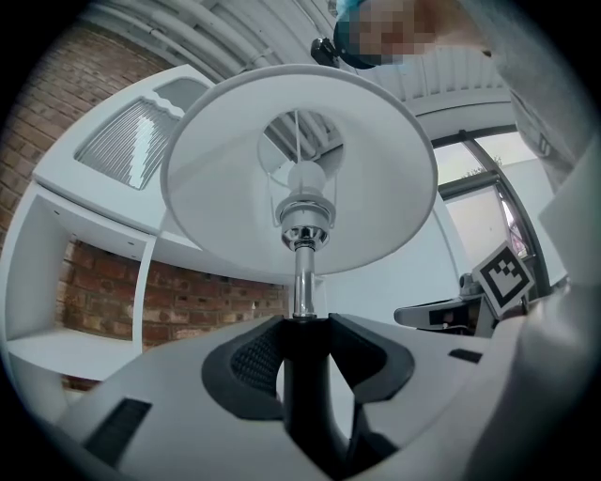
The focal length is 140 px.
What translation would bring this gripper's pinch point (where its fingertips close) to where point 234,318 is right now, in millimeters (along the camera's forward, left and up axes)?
(445, 308, -286)

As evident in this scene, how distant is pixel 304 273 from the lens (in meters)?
0.114

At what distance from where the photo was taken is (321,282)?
71.9 cm

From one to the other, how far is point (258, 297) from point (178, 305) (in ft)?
1.263

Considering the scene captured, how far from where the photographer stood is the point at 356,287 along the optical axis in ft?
2.958

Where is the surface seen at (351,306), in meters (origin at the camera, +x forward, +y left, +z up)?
(0.877, -0.335, -0.435)

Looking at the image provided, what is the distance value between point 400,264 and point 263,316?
86.5 centimetres

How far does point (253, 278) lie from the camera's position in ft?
1.901

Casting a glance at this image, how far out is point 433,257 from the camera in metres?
0.676

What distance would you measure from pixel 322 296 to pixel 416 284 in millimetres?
579

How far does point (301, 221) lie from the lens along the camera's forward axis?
115 mm

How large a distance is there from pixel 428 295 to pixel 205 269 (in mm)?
1105

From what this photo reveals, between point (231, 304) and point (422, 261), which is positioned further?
point (422, 261)

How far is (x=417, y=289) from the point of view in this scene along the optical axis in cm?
68.1

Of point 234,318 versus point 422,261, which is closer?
point 234,318

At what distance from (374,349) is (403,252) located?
0.963m

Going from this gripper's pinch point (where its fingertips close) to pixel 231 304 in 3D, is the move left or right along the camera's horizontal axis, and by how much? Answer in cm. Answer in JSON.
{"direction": "left", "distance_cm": 32.1}

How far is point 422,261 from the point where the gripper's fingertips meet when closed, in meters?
0.946

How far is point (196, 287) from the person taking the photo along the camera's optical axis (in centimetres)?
46.2

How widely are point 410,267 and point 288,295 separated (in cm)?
77.0

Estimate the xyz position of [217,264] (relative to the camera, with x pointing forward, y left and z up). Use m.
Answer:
(0.361, 0.236, -0.063)

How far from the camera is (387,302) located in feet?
2.496

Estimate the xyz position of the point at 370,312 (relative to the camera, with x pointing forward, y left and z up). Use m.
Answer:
(0.797, -0.436, -0.447)
